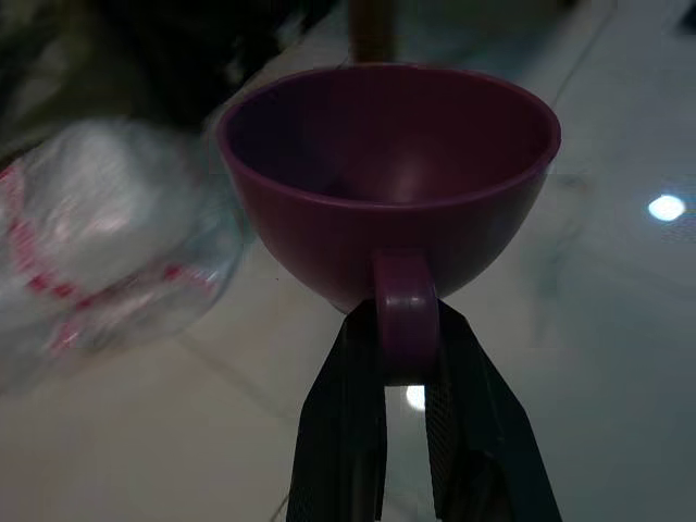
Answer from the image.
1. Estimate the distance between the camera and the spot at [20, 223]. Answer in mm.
680 millimeters
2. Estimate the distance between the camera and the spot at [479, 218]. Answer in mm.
91 millimeters
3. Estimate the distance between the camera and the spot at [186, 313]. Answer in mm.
858 millimeters
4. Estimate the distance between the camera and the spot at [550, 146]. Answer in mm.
104 millimeters
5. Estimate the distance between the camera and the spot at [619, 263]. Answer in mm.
841 millimeters
